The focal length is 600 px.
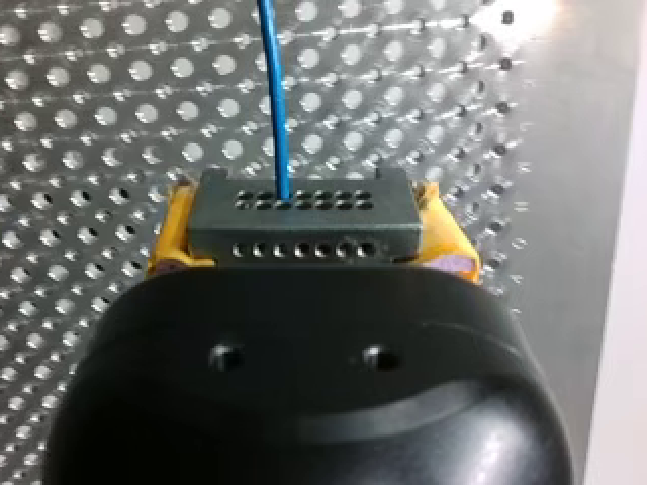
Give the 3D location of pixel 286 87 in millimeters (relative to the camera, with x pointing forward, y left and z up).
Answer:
(292, 18, 74)

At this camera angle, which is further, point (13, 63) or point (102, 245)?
point (102, 245)

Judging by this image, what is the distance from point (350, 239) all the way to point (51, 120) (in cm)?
23.5

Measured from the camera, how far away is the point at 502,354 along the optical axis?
74 millimetres

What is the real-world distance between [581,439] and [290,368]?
0.351 metres

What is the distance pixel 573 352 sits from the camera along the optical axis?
1.135 ft

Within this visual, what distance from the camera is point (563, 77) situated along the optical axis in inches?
11.62

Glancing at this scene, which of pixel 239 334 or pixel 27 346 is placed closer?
pixel 239 334

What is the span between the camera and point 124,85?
288mm

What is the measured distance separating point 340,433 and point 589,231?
294 mm

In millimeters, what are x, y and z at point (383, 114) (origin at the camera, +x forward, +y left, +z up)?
(298, -29, 62)

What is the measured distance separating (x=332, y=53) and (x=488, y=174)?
3.86 inches

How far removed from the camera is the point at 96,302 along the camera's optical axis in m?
0.326

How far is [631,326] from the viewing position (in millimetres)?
354

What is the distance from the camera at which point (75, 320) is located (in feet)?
1.079

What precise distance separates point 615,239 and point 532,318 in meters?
0.058

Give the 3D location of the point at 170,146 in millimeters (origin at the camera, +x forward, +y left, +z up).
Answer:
(299, 76, 48)

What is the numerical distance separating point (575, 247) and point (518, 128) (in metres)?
0.072

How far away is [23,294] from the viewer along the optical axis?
0.322 m

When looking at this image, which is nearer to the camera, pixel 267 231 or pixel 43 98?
pixel 267 231

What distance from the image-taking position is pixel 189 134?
0.297 metres

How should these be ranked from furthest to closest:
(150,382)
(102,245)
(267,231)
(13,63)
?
(102,245), (13,63), (267,231), (150,382)

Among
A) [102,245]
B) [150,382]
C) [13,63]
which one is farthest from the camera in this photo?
[102,245]
